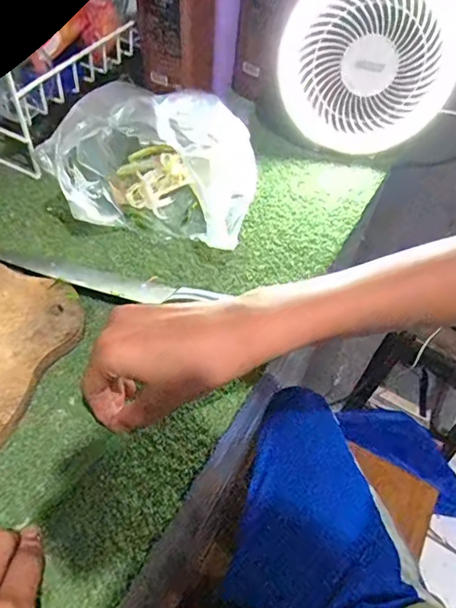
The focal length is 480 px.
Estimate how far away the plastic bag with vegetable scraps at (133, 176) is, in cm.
47.4
